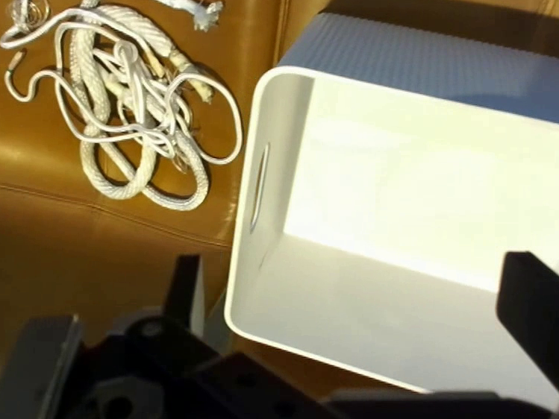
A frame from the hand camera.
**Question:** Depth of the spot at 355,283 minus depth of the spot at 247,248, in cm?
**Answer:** 11.4 centimetres

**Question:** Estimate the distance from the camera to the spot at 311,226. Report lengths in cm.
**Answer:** 64.2 centimetres

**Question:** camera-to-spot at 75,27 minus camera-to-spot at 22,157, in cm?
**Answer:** -13.9 centimetres

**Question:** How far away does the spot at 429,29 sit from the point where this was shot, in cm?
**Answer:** 48.6 centimetres

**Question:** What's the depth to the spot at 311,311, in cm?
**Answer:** 57.8 centimetres

